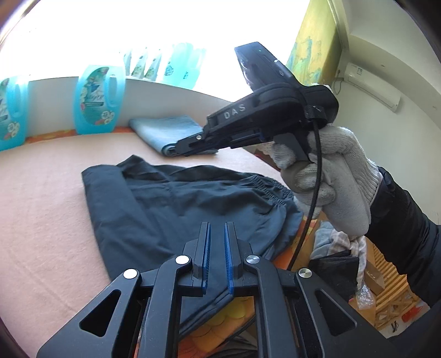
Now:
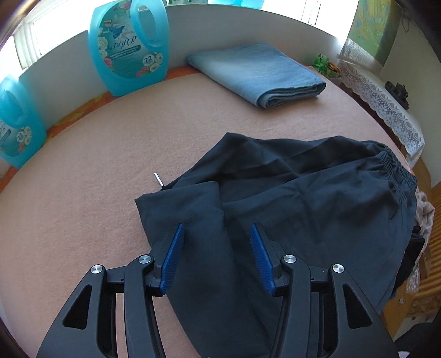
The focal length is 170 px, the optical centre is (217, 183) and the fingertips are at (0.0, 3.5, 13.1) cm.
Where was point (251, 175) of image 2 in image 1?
[142, 178]
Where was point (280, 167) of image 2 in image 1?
[160, 176]
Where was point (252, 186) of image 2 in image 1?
[142, 183]
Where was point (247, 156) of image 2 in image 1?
[141, 168]
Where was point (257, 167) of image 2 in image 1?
[146, 173]
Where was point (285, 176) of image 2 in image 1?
[163, 181]
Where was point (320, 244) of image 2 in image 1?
[183, 218]
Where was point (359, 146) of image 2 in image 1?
[228, 171]
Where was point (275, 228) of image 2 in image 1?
[148, 200]
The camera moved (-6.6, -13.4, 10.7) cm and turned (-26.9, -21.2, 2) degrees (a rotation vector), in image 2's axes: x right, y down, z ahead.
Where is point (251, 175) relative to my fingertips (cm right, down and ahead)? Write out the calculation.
In image 1: (142, 178)
Lens distortion: small
Corrected for the turn = (142, 178) rotated by (26.9, 21.2, -2) degrees = (204, 96)
Shift in y = 96 - 175 = -79 px
Pixels from centre = 96 - 183 = -87 px
Depth = (focal length * move down - pixels from centre * move ahead) / shift = (170 * (-13.4) - (-87) * 10.7) / (-79) = (-2278 - (-930.9)) / (-79) = -1347.1 / (-79) = 17.1 cm
Right of the camera = (x - centre x) * depth / focal length = (251 - 217) * 17.1 / 170 = 3.4 cm
Down from the camera = (y - centre y) * depth / focal length = (175 - 183) * 17.1 / 170 = -0.8 cm
From the fingertips = (right, down, depth) - fingertips = (3.4, -0.8, 17.1) - (0.0, 3.5, 13.1) = (3.4, -4.3, 4.0) cm
Would closing now pinch that exact spot? no
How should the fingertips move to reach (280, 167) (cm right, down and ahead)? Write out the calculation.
In image 1: (160, 176)
Lens distortion: small
Corrected for the turn = (160, 176) rotated by (26.9, 21.2, -2) degrees = (221, 91)
Shift in y = 91 - 167 = -76 px
Pixels from centre = 91 - 183 = -92 px
Depth = (focal length * move down - pixels from centre * move ahead) / shift = (170 * (-13.4) - (-92) * 10.7) / (-76) = (-2278 - (-984.4)) / (-76) = -1293.6 / (-76) = 17.0 cm
Right of the camera ~ 6.7 cm
Down from the camera ~ -1.6 cm
From the fingertips = (right, down, depth) - fingertips = (6.7, -1.6, 17.0) - (0.0, 3.5, 13.1) = (6.7, -5.1, 3.9) cm
Would closing now pinch that exact spot? no
